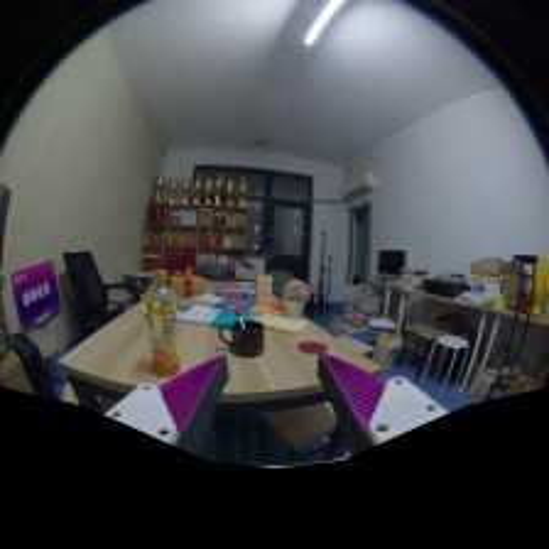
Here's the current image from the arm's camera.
From the viewpoint of this photo, the round wooden table at (136, 351) is 0.44 m away.
Looking at the dark cup at (243, 339) and the monitor at (393, 263), the one further back is the monitor.
The surface at (219, 158) is at a depth of 3.53 m.
The surface at (447, 207) sits 1.72 m from the camera.
The camera is separated from the surface at (177, 155) by 3.30 m.
The direct distance between the surface at (177, 155) and the dark cup at (243, 339) works out to 4.08 m.
Along the camera's viewing axis, the surface at (185, 231) is 3.44 m out.
